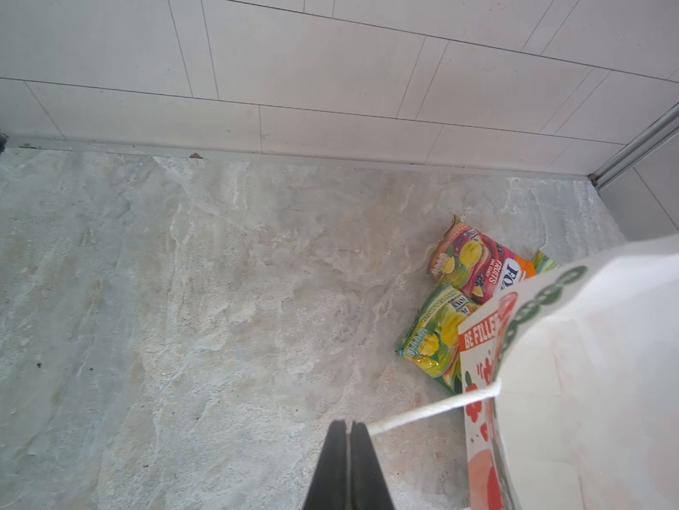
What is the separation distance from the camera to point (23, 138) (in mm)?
446

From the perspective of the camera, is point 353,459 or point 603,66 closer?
point 353,459

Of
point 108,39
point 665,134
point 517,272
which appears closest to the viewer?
point 108,39

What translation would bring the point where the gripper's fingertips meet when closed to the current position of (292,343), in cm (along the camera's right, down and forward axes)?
(-6.2, 5.3, 27.6)

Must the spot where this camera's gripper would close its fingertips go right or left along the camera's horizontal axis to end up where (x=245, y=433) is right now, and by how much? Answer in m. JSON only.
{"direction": "left", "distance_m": 0.105}

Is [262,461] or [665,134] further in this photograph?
[665,134]

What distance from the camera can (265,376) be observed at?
1.126 feet

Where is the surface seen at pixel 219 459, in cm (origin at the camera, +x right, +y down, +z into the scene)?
(-12.9, 20.6, 29.7)

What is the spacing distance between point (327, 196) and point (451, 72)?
263mm

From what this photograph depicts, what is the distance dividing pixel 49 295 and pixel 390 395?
1.420 feet

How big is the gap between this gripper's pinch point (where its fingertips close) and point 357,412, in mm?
281

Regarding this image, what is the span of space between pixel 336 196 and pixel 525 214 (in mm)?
381

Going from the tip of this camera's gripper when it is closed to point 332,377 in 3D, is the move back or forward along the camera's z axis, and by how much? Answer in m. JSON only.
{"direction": "forward", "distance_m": 0.265}

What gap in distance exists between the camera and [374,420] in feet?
1.118

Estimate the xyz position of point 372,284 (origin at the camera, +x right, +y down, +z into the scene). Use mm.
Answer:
(50, 43, 429)

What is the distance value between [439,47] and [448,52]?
0.66 inches

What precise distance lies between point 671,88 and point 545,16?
32.9 centimetres

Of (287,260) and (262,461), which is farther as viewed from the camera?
(287,260)

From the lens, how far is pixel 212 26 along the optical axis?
0.375 metres

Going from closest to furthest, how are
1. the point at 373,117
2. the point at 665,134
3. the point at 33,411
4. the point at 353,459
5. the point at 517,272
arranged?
the point at 353,459 → the point at 33,411 → the point at 517,272 → the point at 373,117 → the point at 665,134

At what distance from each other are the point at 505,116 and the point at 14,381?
2.552 ft

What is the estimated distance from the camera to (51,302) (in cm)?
34.1

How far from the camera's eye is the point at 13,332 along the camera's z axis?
32.0 centimetres

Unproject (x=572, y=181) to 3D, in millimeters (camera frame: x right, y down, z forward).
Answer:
(523, -151, 634)

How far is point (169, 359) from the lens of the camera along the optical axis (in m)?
0.334

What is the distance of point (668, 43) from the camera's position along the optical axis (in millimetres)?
449

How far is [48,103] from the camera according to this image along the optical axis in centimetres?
43.0
